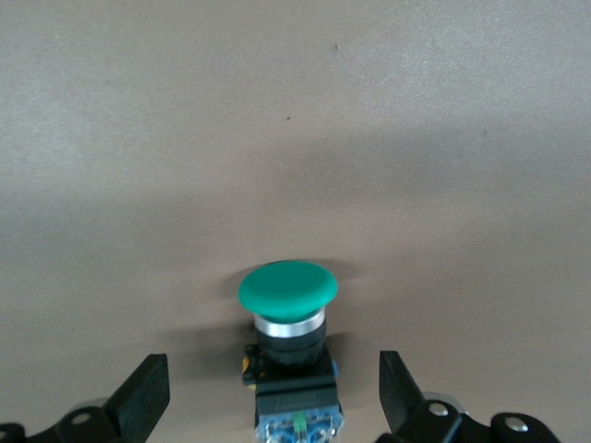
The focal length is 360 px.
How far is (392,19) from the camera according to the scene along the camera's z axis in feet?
0.46

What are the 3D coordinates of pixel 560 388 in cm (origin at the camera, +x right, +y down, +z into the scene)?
(14.1, 8.7, 19.1)

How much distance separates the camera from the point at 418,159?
0.15 m

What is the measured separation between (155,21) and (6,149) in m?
0.07

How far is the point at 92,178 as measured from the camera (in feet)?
0.46

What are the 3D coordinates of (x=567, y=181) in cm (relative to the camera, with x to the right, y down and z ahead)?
(12.4, -2.0, 16.4)

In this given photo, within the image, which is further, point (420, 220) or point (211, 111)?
point (420, 220)

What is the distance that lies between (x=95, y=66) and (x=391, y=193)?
0.413ft

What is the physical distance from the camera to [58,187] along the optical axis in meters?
0.14

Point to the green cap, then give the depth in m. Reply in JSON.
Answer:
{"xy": [287, 293], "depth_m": 0.135}

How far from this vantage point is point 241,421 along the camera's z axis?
6.88 inches

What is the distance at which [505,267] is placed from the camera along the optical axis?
0.559 ft

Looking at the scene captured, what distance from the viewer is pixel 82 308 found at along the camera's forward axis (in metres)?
0.15

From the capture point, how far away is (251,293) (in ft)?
0.45

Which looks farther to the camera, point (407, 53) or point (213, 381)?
point (213, 381)

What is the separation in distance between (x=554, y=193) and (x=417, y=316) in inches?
3.35

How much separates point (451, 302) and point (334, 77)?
0.12m
